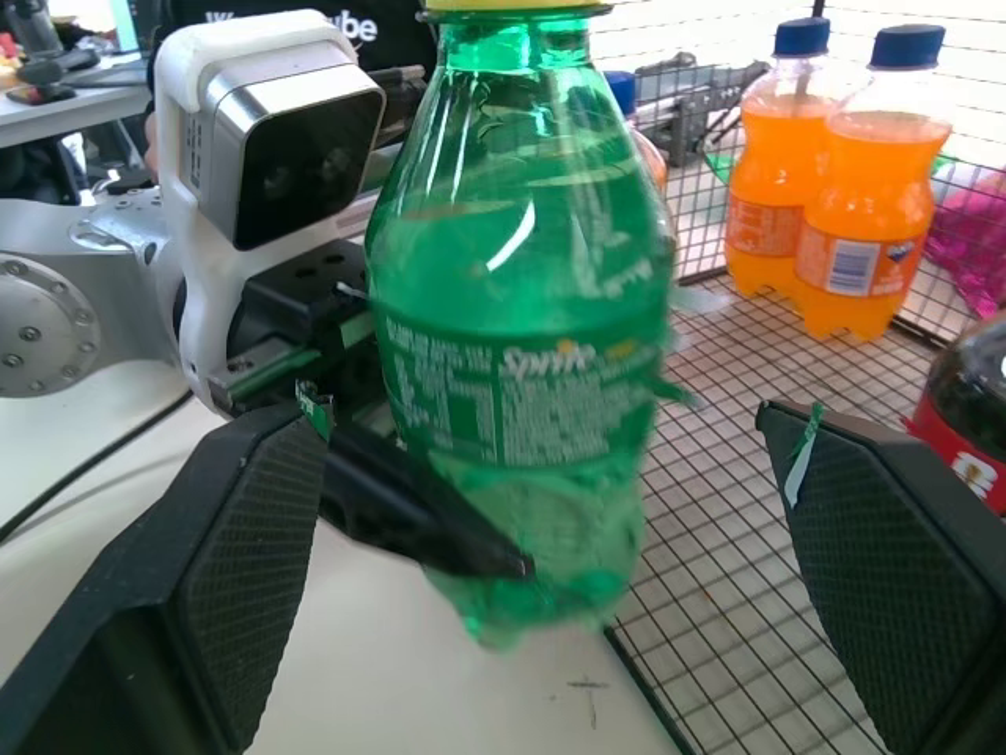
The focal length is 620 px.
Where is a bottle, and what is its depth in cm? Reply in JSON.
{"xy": [519, 362], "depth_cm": 11.5}
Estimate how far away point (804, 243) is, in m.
0.354
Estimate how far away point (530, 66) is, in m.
0.107
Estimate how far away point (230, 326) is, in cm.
17.1
